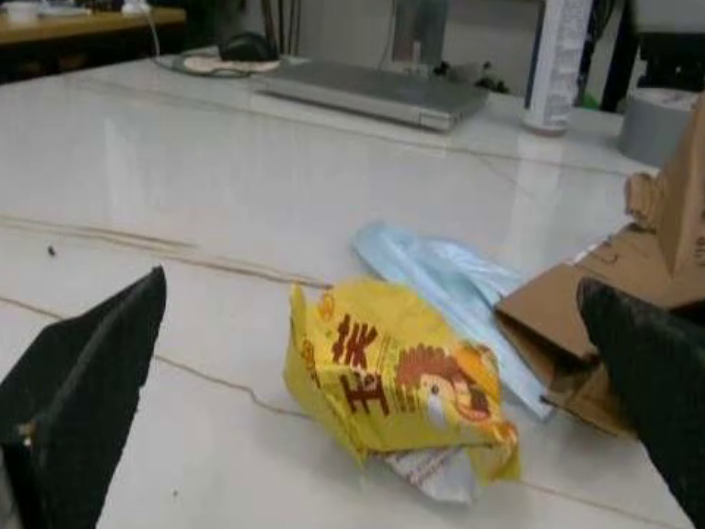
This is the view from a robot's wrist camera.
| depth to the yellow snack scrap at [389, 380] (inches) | 7.2 |
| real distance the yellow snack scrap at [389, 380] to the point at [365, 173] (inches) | 11.7 |
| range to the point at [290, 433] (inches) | 8.3 |
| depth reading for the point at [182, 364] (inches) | 9.5 |
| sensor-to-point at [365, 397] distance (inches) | 7.3 |
